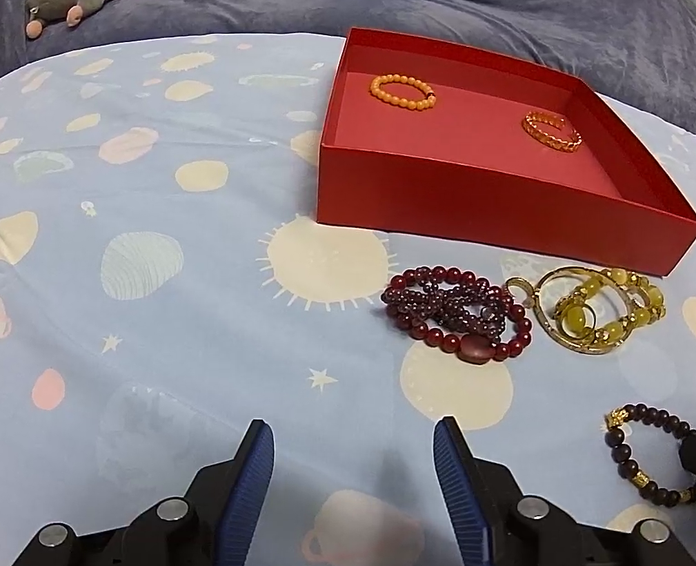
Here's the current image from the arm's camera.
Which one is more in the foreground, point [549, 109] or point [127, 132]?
point [127, 132]

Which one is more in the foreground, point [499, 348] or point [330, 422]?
point [330, 422]

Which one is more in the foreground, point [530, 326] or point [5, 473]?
point [5, 473]

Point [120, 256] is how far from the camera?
about 0.200 m

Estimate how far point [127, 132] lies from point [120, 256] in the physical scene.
about 0.145 m

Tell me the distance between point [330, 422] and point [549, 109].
about 0.399 m

